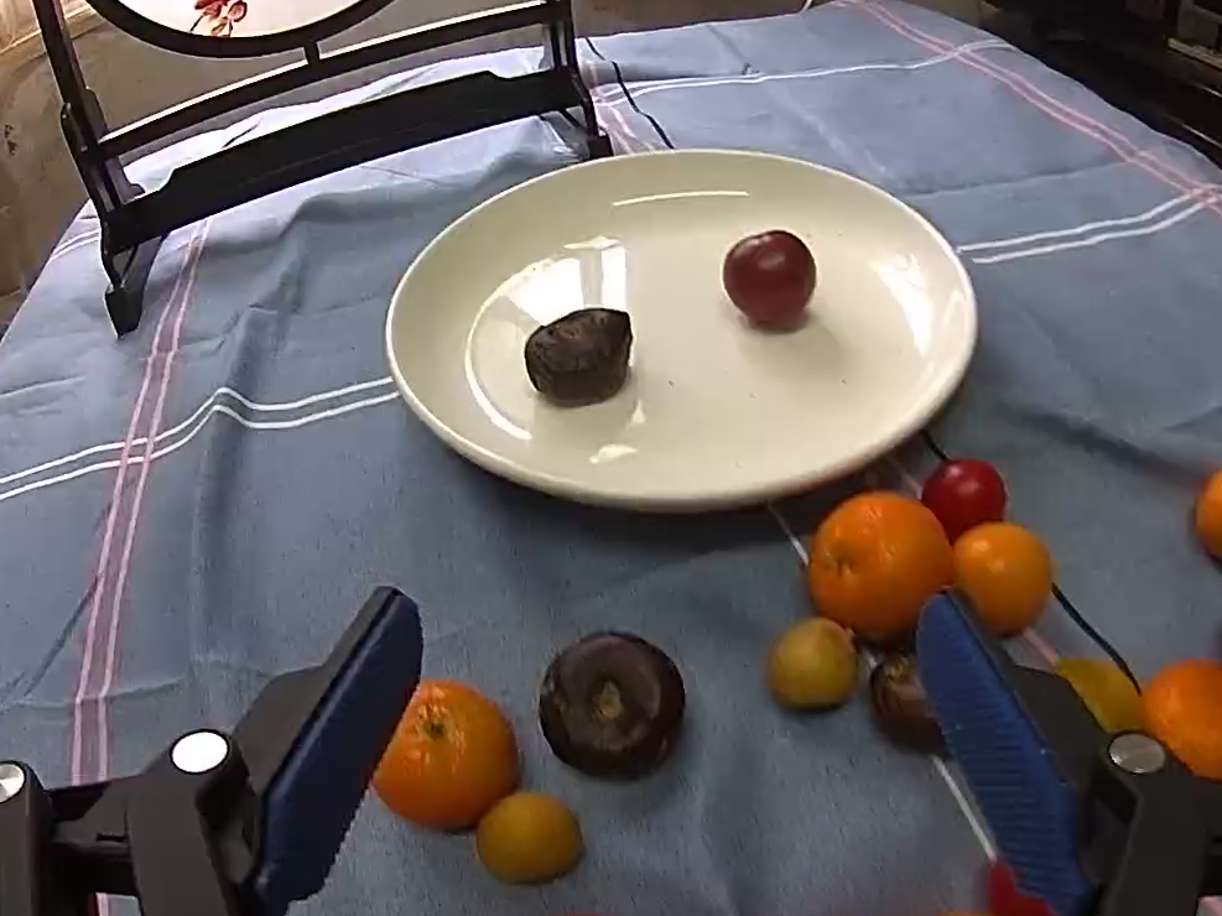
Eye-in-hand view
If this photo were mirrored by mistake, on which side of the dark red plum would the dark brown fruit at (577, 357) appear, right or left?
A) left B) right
B
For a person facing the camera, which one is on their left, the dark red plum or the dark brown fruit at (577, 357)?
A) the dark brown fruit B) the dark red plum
B
